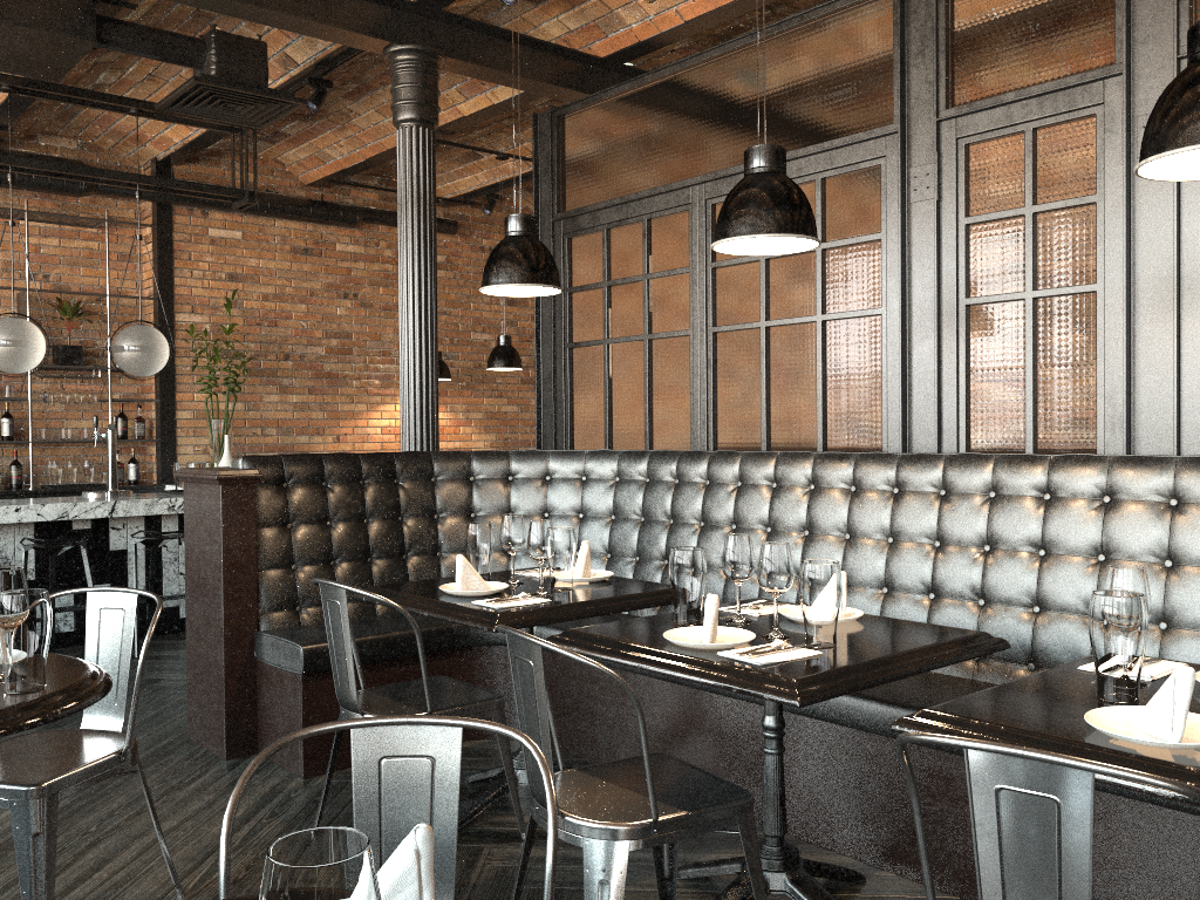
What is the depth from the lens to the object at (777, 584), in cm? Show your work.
Edges: (775, 541), (775, 645)
True size parallel to the image plane ≈ 26.5 cm
Apparent size = 645 - 541 = 104 px
Focal length ≈ 1040 px
Depth = focal length · true size / apparent size = 1040 · 26.5 / 104 = 265.0 cm
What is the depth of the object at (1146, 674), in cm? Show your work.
Edges: (1078, 668), (1184, 665)
True size parallel to the image plane ≈ 23.3 cm
Apparent size = √((1184 - 1078)² + (668 - 665)²) = 106 px
Depth = focal length · true size / apparent size = 1040 · 23.3 / 106 = 228.6 cm
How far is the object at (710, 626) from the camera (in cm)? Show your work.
Edges: (666, 640), (718, 595)
True size parallel to the image plane ≈ 17.1 cm
Apparent size = √((718 - 666)² + (640 - 595)²) = 69 px
Depth = focal length · true size / apparent size = 1040 · 17.1 / 69 = 257.7 cm
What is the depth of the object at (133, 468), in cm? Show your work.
Edges: (133, 450), (133, 486)
True size parallel to the image plane ≈ 29.5 cm
Apparent size = 486 - 450 = 36 px
Depth = focal length · true size / apparent size = 1040 · 29.5 / 36 = 852.2 cm
